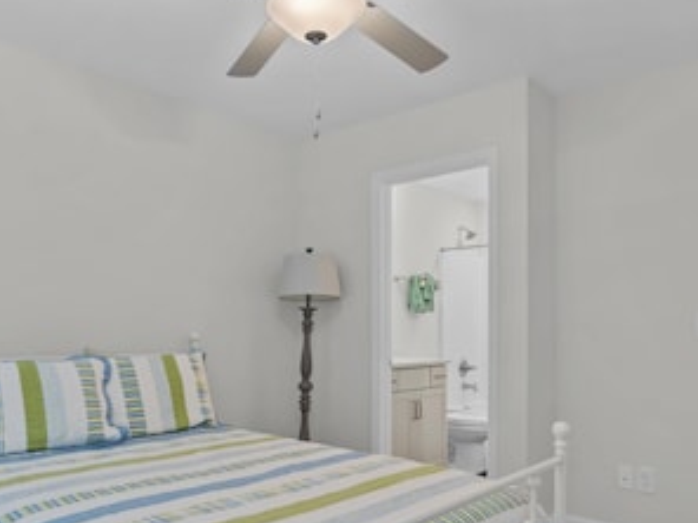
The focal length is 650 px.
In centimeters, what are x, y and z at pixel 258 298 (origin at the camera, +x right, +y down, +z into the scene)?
(-58, 24, 399)

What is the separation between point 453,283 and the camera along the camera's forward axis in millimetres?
5862

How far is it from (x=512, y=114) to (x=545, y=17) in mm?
677

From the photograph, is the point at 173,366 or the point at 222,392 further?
the point at 222,392

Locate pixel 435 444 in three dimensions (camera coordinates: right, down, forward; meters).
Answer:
(0.61, 1.33, 4.59)

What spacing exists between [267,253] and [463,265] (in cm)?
231

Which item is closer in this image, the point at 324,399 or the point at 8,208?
the point at 8,208

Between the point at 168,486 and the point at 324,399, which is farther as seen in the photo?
the point at 324,399

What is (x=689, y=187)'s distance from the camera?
3.28m

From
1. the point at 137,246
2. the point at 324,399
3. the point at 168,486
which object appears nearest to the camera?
the point at 168,486

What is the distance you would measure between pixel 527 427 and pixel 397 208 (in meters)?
2.50

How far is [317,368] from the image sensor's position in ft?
13.9

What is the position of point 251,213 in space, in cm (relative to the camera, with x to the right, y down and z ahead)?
(-62, -28, 403)

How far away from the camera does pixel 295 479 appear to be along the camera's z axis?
2056mm

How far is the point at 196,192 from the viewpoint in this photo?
12.2 ft

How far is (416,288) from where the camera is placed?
5495mm

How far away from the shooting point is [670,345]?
3258mm

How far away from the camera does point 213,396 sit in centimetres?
367

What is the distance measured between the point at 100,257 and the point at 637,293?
2709mm

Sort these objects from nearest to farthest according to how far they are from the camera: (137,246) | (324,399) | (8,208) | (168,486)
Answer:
(168,486), (8,208), (137,246), (324,399)

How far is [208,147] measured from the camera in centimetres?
380

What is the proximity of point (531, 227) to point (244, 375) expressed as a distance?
1836mm

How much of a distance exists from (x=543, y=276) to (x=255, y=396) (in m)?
1.81
